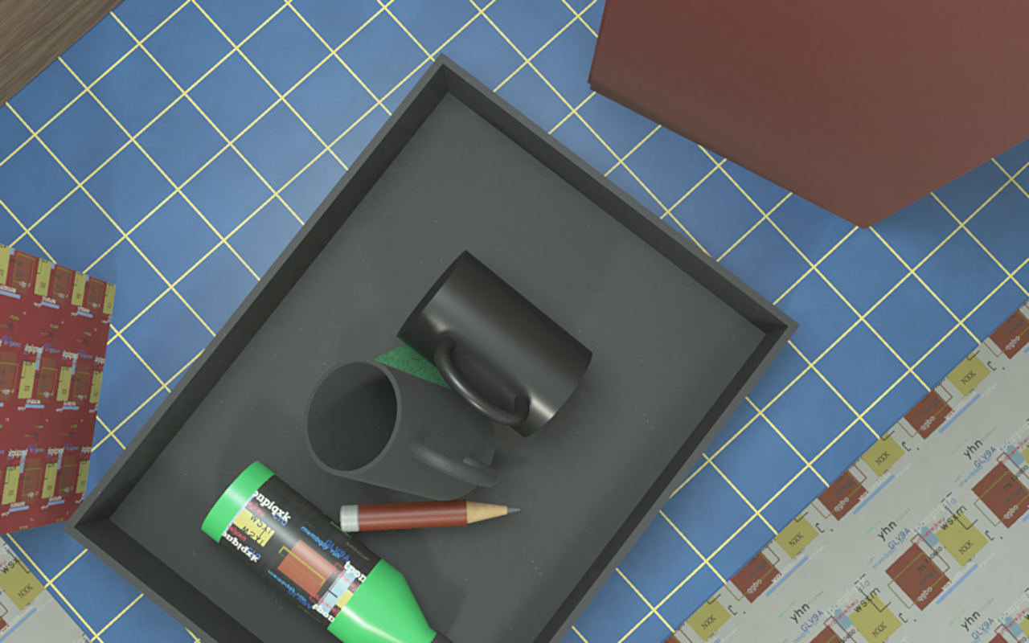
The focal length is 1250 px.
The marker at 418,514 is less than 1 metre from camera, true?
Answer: yes
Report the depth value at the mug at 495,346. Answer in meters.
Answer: 0.784 metres
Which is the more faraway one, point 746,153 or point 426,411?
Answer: point 746,153
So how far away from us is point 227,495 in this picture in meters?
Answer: 0.823 metres
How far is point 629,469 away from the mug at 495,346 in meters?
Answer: 0.163 metres
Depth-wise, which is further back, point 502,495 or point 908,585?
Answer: point 908,585
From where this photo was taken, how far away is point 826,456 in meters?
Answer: 0.889 metres
